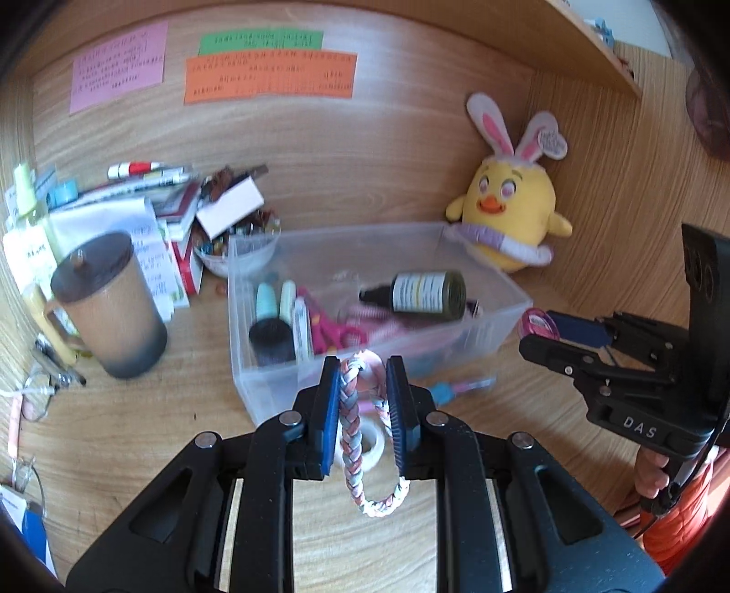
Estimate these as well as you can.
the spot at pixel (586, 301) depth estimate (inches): 13.3
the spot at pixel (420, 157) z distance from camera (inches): 15.1
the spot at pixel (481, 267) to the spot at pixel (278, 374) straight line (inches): 9.4
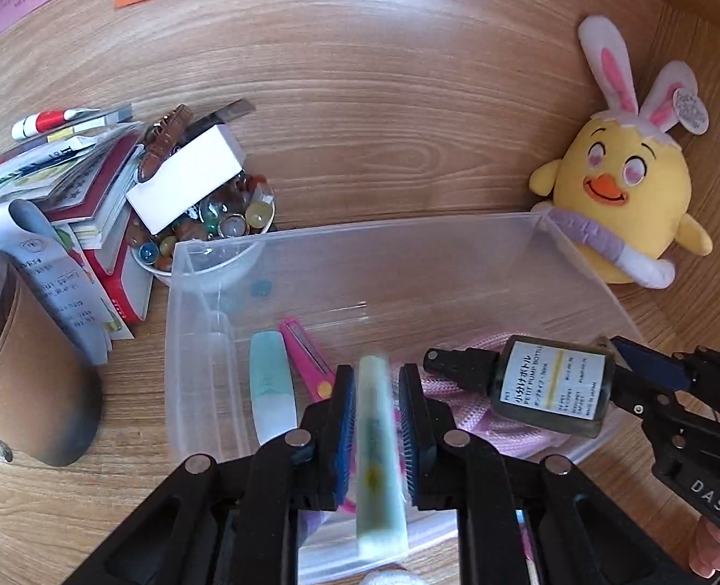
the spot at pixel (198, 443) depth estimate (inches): 4.5
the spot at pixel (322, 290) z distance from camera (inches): 8.6
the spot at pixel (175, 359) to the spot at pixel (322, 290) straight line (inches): 4.6
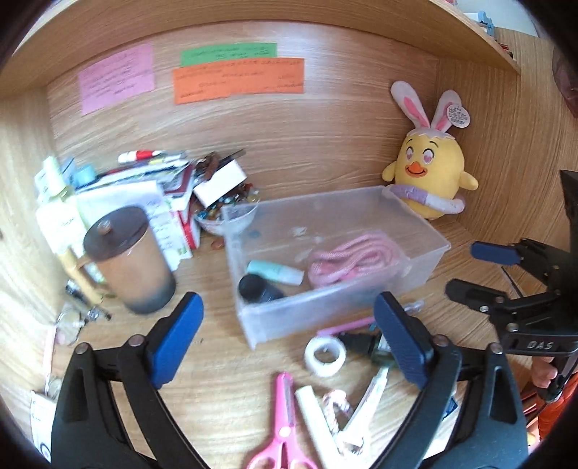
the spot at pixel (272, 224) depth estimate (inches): 12.7
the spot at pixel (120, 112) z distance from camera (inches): 9.4
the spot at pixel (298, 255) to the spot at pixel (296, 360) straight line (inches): 6.1
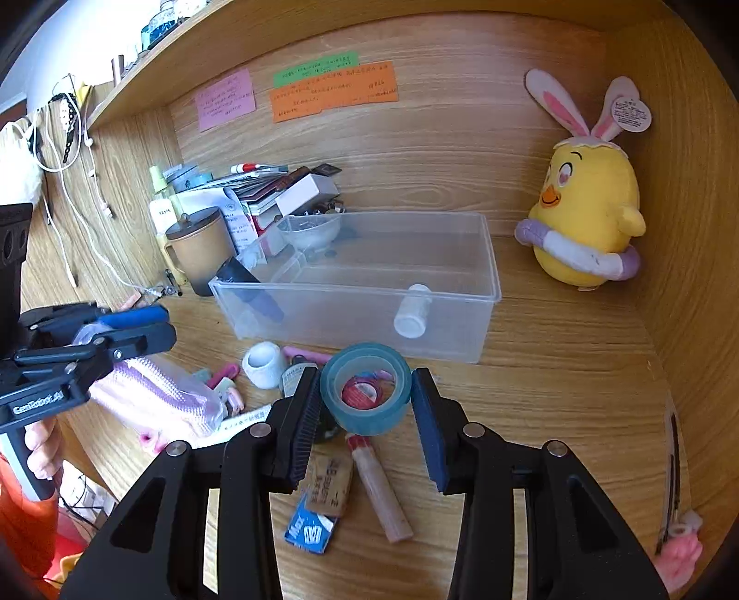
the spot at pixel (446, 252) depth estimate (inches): 13.1
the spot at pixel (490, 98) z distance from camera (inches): 10.9
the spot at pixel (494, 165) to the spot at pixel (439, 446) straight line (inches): 15.5
